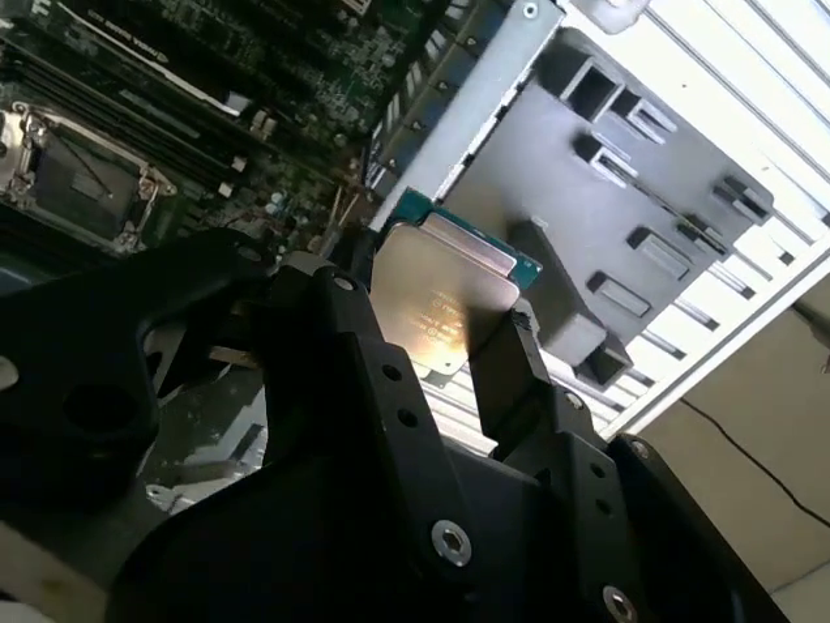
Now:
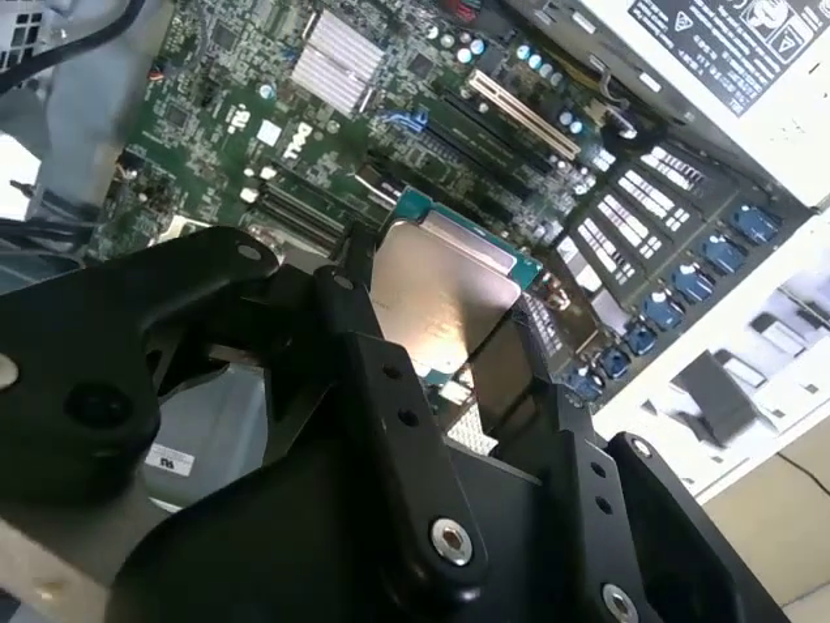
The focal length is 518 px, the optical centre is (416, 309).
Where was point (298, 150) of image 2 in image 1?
[48, 5]
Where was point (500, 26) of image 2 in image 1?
out of view
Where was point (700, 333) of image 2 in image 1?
[428, 165]
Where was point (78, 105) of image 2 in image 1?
out of view
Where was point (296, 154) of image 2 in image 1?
[48, 10]
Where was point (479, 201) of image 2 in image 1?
[274, 74]
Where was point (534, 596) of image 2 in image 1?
on the gripper
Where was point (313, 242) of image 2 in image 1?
[93, 125]
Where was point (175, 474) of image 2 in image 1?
out of view
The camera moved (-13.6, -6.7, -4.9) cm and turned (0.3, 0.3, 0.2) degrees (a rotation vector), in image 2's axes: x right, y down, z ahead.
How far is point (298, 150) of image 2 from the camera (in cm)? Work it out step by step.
In image 1: (48, 5)
Lens distortion: small
Corrected for the turn = (48, 5) rotated by (-0.3, -0.3, -0.2) degrees = (44, 9)
Shift in x = 44 − 298 = -254 px
Pixels from centre = 44 − 416 = -372 px
Depth = (focal length × move right − pixels from centre × move ahead) / shift = (518 × (-13.6) − (-372) × (-4.9)) / (-254) = (-7044.8 − 1822.8) / (-254) = -8867.6 / (-254) = 34.9 cm
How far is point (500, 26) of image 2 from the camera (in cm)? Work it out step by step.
In image 1: out of view, so can't triangulate
Estimated depth ≈ 30.6 cm
